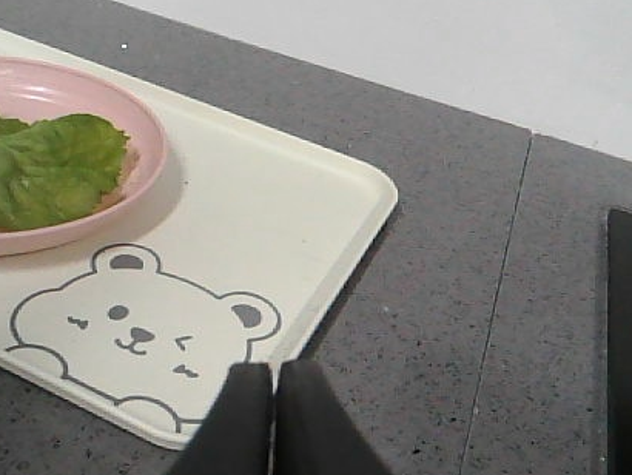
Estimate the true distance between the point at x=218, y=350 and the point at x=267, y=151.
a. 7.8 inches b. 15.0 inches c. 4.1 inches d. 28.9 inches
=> a
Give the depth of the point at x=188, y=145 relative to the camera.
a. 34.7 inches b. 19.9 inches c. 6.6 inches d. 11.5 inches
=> b
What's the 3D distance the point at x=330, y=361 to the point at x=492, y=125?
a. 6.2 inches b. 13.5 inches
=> b
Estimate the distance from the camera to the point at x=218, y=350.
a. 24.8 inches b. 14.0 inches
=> b
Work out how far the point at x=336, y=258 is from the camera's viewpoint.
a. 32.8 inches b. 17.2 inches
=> b
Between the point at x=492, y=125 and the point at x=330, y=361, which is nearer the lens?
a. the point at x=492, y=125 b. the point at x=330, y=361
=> b
